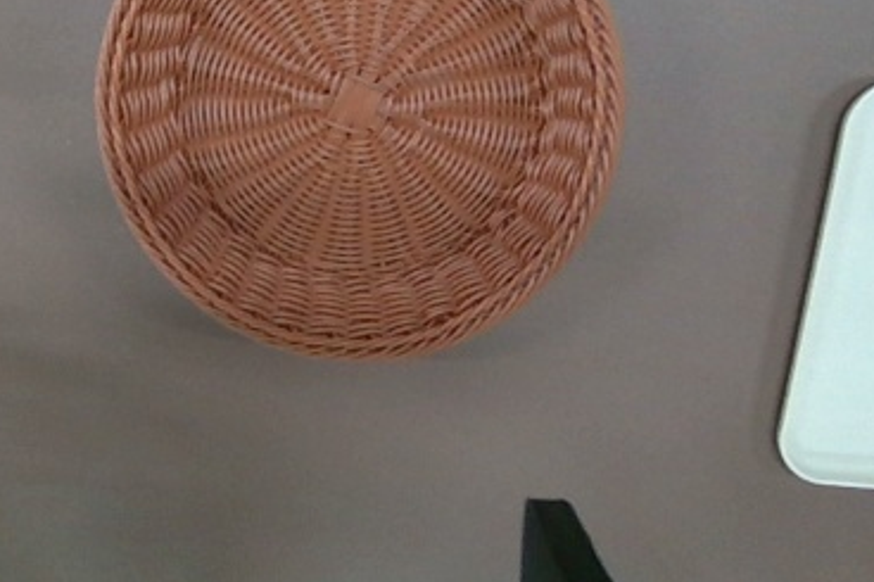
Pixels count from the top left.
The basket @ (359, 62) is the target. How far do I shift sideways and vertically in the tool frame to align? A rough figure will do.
Move 0.03 m right and 0.08 m up.

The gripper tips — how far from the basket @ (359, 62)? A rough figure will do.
0.41 m, roughly.

